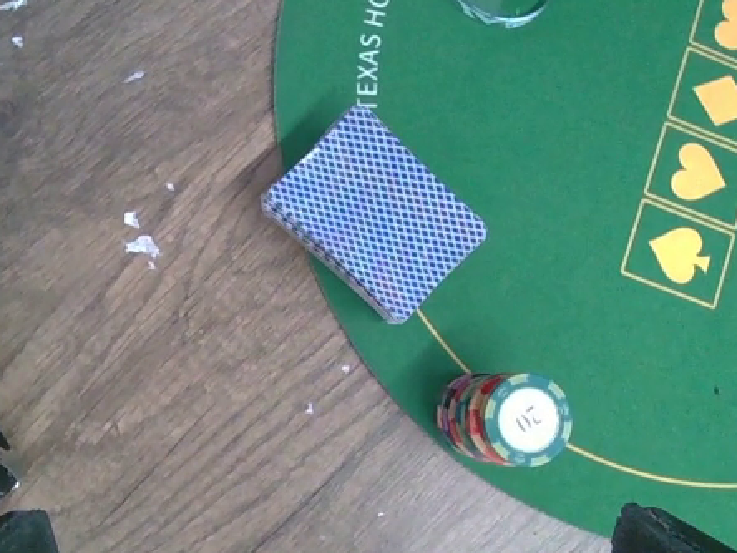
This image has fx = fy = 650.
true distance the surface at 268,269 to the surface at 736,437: 259 mm
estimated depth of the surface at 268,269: 322 mm
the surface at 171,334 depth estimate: 311 mm
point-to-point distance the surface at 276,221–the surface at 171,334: 76 mm
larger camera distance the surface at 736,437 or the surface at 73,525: The surface at 736,437
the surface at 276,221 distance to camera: 302 mm
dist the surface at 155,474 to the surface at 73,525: 44 mm
